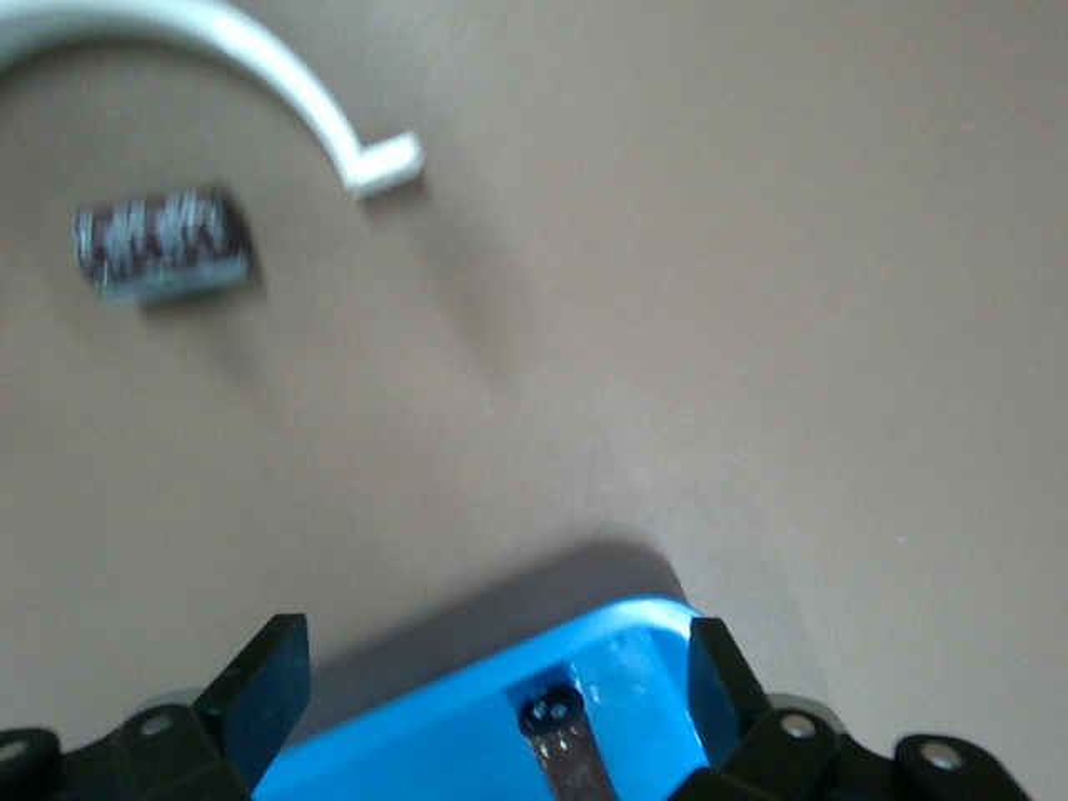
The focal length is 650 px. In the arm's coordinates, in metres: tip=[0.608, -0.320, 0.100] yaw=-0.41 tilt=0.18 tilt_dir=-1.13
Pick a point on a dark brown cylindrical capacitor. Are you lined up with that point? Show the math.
Dark brown cylindrical capacitor: pixel (554, 725)
Spot straight below the gripper: (479, 507)
Offset right in the image ≈ 0.026 m
Offset up in the image ≈ -0.088 m
Image right, in the arm's axes = (cos(yaw), sin(yaw)) = (cos(-0.41), sin(-0.41)) = (0.917, -0.399)
Image up, in the arm's axes = (-sin(yaw), cos(yaw)) = (0.399, 0.917)
Move = offset right · image right + offset up · image up = 0.026 · (0.917, -0.399) + (-0.088) · (0.399, 0.917) = (-0.011, -0.091) m
Goal = tip + move = (0.608, -0.320) + (-0.011, -0.091) = (0.597, -0.411) m
Length of the move = √((-0.011)² + (-0.091)²) = 0.092 m
Lined up (within 0.02 m)? 0.092 ≥ 0.02, so no
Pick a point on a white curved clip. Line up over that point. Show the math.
White curved clip: pixel (212, 25)
Spot straight below the gripper: (479, 507)
Offset right in the image ≈ -0.076 m
Offset up in the image ≈ 0.171 m
Image right, in the arm's axes = (cos(yaw), sin(yaw)) = (cos(-0.41), sin(-0.41)) = (0.917, -0.399)
Image up, in the arm's axes = (-sin(yaw), cos(yaw)) = (0.399, 0.917)
Move = offset right · image right + offset up · image up = -0.076 · (0.917, -0.399) + 0.171 · (0.399, 0.917) = (-0.001, 0.187) m
Goal = tip + move = (0.608, -0.320) + (-0.001, 0.187) = (0.607, -0.133) m
Length of the move = √((-0.001)² + 0.187²) = 0.187 m
Lined up already (within 0.02 m)? 0.187 ≥ 0.02, so no
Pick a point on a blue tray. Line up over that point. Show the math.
Blue tray: pixel (446, 741)
Spot straight below the gripper: (479, 507)
Offset right in the image ≈ -0.019 m
Offset up in the image ≈ -0.110 m
Image right, in the arm's axes = (cos(yaw), sin(yaw)) = (cos(-0.41), sin(-0.41)) = (0.917, -0.399)
Image up, in the arm's axes = (-sin(yaw), cos(yaw)) = (0.399, 0.917)
Move = offset right · image right + offset up · image up = -0.019 · (0.917, -0.399) + (-0.110) · (0.399, 0.917) = (-0.061, -0.093) m
Goal = tip + move = (0.608, -0.320) + (-0.061, -0.093) = (0.547, -0.413) m
Length of the move = √((-0.061)² + (-0.093)²) = 0.111 m
Lined up already (within 0.02 m)? 0.111 ≥ 0.02, so no
